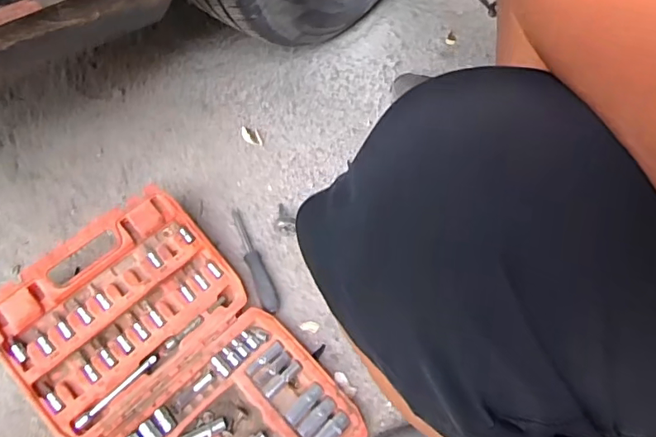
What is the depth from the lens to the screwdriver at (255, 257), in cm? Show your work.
Edges: (232, 211), (276, 315)
Actual span across the line of sight ≈ 14.8 cm
Span in pixels = sqrt((276 - 232)^2 + (315 - 211)^2) = 113 px
Focal length ≈ 500 px
Depth = focal length * actual span / span in pixels = 500 * 14.8 / 113 = 65.5 cm
